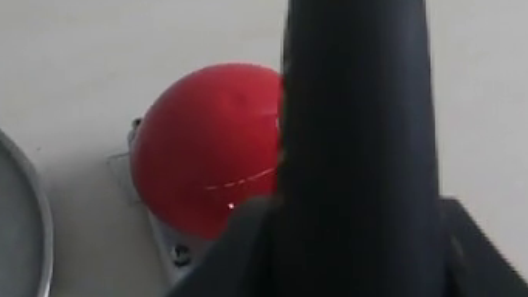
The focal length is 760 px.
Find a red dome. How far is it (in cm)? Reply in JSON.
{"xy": [205, 143], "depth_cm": 32.6}
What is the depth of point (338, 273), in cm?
8.6
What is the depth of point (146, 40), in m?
0.45
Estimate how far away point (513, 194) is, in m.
0.41
